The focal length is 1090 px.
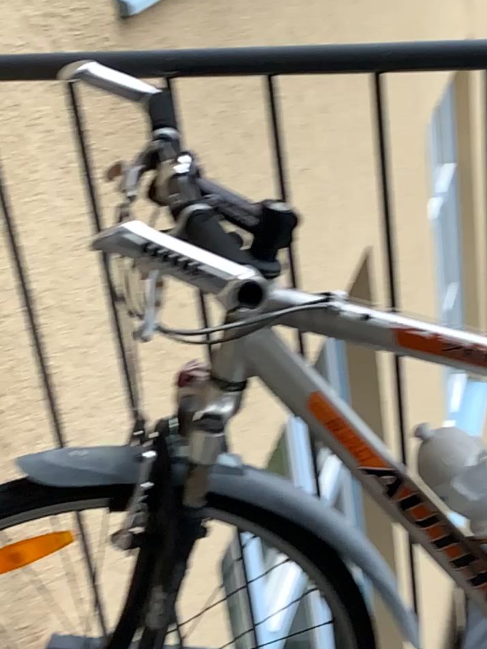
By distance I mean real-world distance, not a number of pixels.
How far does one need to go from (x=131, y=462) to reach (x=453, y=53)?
56cm

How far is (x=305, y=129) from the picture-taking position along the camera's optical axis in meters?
3.46

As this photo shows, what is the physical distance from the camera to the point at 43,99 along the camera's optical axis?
5.86ft

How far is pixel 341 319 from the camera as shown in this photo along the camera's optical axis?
1057 millimetres

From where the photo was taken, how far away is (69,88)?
4.02ft

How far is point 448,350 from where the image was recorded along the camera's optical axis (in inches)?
42.6

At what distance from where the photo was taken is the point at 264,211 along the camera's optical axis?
3.56 feet

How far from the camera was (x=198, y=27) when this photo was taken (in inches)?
100

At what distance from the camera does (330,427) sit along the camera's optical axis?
3.75 ft

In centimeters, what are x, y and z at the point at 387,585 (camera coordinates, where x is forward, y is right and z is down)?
(126, 17, 30)

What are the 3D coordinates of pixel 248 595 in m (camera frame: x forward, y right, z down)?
(1.35, 0.01, 0.33)

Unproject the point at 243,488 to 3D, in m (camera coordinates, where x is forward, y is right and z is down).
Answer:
(1.17, 0.00, 0.17)

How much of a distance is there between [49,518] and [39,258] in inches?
16.1

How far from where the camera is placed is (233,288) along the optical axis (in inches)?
33.4
